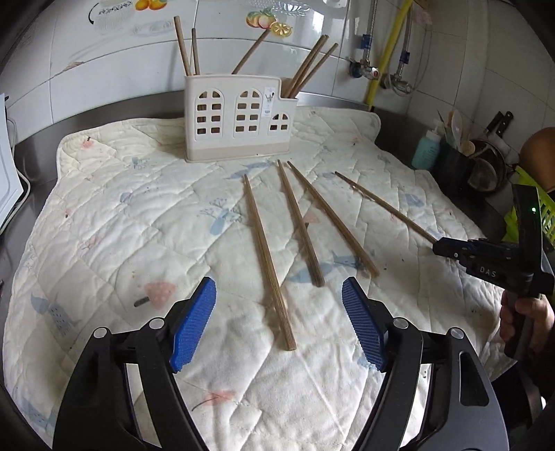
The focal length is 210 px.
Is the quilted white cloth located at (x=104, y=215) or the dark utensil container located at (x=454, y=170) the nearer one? the quilted white cloth
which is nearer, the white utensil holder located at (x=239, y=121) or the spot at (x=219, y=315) the spot at (x=219, y=315)
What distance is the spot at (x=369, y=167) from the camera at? approximately 403 mm
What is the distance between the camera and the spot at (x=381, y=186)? approximately 342 mm
